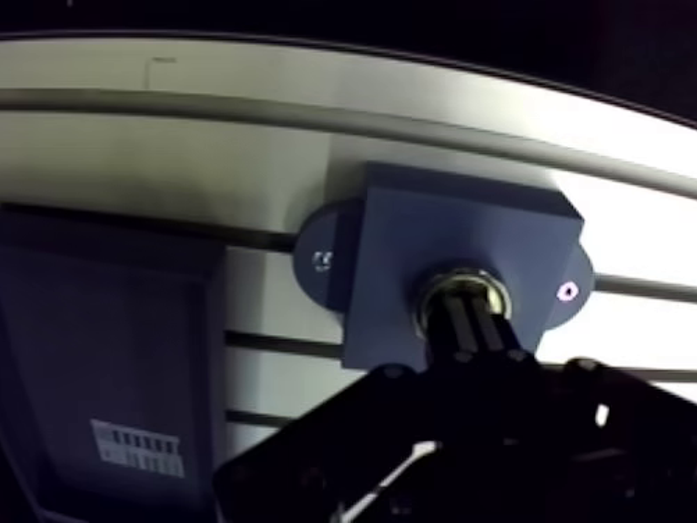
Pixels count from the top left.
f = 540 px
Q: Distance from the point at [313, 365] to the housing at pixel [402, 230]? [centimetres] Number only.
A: 9.0
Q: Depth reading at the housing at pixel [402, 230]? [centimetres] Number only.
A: 17.1
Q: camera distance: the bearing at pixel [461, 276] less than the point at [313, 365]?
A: Yes
